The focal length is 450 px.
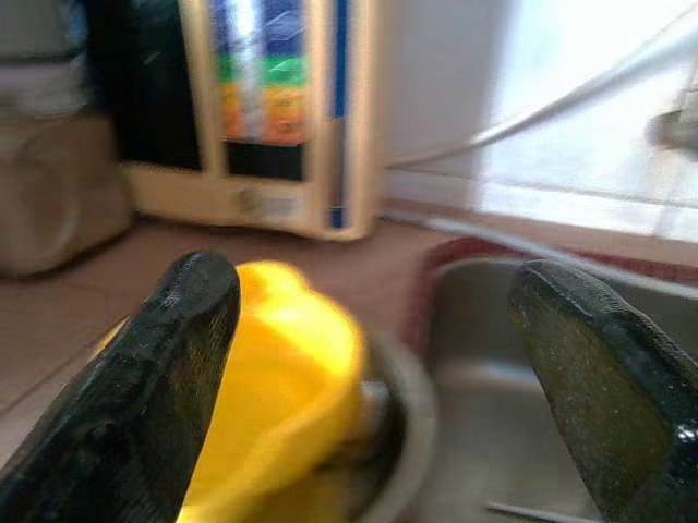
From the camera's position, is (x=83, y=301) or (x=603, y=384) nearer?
(x=603, y=384)

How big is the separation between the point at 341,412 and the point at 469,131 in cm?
36.0

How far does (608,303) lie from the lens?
76 mm

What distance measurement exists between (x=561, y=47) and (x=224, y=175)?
0.325 m

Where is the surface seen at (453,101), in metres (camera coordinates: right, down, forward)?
(0.102, -0.158, 0.443)

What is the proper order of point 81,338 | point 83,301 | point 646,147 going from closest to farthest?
point 81,338 < point 83,301 < point 646,147

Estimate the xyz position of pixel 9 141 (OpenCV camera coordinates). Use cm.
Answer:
(-21.8, -7.4, 27.7)

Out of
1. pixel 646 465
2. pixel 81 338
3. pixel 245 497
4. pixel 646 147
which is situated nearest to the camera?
pixel 646 465

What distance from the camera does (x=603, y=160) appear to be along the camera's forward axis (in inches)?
17.15

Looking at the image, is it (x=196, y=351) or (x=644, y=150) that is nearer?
(x=196, y=351)

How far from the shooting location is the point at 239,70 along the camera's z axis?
31.3 cm

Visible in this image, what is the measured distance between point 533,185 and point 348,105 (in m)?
0.249

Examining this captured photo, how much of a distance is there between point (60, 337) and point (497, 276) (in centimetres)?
35.5

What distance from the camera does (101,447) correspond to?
53mm

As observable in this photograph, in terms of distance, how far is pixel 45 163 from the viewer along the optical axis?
0.297 m

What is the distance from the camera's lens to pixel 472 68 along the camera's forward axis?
0.427 meters

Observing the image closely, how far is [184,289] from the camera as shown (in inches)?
3.15

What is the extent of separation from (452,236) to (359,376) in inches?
10.52

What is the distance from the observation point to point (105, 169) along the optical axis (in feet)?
1.129

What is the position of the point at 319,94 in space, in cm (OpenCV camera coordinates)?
(-2.4, -11.6, 31.0)

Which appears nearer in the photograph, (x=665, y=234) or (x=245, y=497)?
(x=245, y=497)

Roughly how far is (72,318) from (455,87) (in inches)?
15.26

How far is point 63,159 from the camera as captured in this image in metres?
0.308
